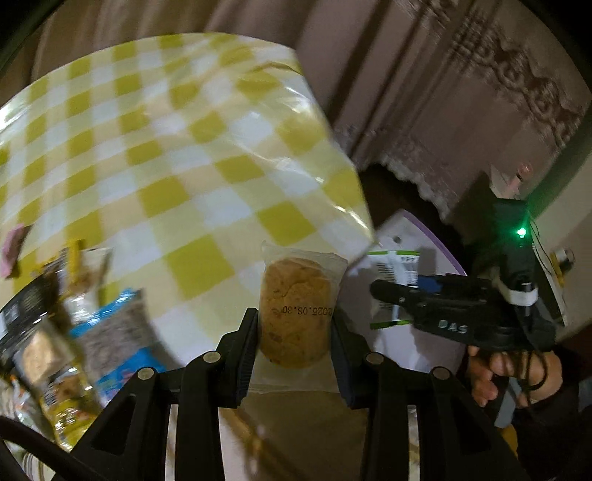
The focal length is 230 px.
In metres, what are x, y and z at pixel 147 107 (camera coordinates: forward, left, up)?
(0.294, 0.266, 0.273)

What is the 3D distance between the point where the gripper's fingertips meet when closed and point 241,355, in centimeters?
5.4

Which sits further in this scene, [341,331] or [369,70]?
[369,70]

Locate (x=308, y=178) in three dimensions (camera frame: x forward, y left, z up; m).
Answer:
(0.316, -0.024, 0.111)

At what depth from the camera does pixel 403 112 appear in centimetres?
102.3

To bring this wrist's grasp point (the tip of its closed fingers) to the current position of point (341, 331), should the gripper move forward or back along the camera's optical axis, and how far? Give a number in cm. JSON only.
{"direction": "back", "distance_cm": 3.5}

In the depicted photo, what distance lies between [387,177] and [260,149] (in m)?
1.563

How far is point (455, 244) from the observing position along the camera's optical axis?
54.61 inches

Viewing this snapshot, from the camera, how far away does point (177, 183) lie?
255 millimetres

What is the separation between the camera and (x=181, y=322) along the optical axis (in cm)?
17.8

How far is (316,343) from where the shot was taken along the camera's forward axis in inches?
4.04

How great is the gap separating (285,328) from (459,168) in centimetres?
161.0

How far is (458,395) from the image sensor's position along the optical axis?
49mm

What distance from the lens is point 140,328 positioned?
5.99 inches

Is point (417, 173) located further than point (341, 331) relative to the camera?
Yes

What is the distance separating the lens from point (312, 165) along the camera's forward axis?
0.310m

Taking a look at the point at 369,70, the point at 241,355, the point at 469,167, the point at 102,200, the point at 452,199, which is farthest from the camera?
the point at 452,199

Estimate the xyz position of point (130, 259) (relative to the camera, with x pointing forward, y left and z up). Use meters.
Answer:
(0.190, 0.163, -0.004)

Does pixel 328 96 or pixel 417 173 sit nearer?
pixel 328 96

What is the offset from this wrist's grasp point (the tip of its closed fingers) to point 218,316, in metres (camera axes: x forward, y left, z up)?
(0.061, 0.064, -0.019)

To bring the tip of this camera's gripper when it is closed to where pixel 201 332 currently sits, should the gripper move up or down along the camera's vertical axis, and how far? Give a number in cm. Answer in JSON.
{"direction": "down", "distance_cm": 3.2}

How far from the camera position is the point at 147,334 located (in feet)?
0.516

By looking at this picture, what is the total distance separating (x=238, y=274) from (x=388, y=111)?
1.144 metres

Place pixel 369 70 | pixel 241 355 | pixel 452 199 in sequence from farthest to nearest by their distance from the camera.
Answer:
pixel 452 199 > pixel 369 70 > pixel 241 355

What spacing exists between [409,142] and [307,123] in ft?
4.603

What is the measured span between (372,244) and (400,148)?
1457 millimetres

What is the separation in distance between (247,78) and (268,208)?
221 mm
